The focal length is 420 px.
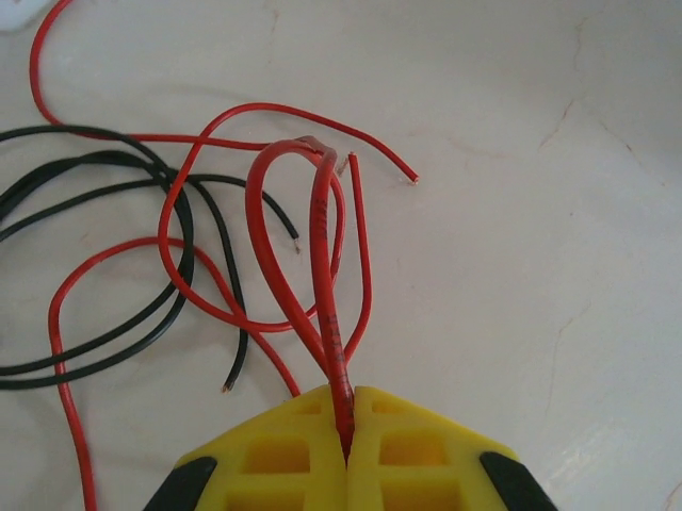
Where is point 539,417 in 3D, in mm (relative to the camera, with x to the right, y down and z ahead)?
(75, 62, 158)

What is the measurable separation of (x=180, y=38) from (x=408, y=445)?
0.704 ft

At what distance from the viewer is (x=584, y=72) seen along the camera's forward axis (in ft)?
0.707

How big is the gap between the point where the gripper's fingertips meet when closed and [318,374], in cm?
6.6

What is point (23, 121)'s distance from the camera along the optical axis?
0.609ft

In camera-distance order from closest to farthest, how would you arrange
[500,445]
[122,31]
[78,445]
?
[500,445], [78,445], [122,31]

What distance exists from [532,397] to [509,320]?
0.030 meters

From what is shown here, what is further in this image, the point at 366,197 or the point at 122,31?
the point at 122,31

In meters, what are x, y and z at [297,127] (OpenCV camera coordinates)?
(-0.020, -0.059, 0.193)

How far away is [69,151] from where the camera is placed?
18.2cm

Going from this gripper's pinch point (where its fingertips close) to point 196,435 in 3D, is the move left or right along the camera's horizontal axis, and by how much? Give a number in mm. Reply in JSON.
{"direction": "left", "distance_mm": 53}

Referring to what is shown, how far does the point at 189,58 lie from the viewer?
0.203 meters

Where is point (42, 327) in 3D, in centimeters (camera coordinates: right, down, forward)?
(-11.4, 2.7, 15.7)

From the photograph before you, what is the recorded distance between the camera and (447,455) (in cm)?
6.5

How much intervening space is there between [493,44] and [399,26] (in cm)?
5.1

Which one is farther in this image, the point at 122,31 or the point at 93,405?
the point at 122,31

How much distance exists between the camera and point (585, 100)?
8.24 inches

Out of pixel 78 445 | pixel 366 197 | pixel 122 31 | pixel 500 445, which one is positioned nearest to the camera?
pixel 500 445

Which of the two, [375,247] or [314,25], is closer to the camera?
[375,247]

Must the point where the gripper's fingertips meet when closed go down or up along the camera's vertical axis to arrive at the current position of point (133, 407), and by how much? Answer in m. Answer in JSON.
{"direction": "down", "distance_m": 0.020}

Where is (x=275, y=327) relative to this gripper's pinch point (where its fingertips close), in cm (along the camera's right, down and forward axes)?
(-2.7, -0.8, 6.5)

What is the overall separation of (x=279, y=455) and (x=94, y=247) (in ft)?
0.448

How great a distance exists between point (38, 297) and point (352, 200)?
0.130 m

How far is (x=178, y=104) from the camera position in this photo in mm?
193

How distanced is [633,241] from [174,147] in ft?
0.685

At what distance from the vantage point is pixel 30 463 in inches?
5.60

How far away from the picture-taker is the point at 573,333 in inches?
6.66
